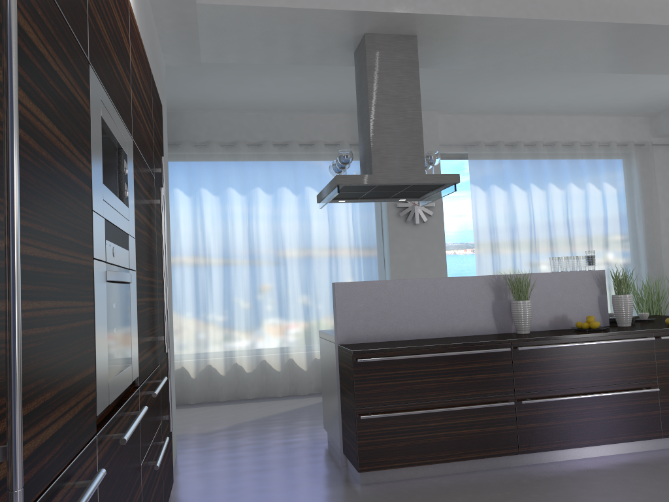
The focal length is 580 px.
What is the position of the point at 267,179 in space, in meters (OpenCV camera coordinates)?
(-0.82, -0.88, 7.09)

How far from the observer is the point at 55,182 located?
1.21 metres

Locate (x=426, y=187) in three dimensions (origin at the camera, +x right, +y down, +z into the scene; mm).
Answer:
(750, -517, 4702)

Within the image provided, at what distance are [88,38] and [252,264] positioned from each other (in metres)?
5.47

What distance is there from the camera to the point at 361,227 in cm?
735

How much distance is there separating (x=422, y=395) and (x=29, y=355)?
3061mm

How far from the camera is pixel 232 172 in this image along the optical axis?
707 cm

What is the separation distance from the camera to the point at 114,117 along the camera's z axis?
194cm

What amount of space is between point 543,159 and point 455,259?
1837 mm

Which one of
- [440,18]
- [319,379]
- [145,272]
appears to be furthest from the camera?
[319,379]

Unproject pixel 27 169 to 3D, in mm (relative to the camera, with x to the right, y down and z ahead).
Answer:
(-547, -145, 1032)

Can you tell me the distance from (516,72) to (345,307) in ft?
12.1

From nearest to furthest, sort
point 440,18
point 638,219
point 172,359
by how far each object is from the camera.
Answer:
point 440,18 < point 172,359 < point 638,219

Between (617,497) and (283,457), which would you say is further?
(283,457)

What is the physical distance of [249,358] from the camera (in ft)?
22.6

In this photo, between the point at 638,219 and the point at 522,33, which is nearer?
the point at 522,33

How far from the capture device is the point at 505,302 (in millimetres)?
4434

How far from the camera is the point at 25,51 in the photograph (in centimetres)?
105

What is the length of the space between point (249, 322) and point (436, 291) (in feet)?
10.5

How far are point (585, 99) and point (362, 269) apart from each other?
3562 millimetres

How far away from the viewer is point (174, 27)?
4.20 meters

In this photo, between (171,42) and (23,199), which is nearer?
(23,199)

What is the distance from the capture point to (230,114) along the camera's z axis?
23.5 ft
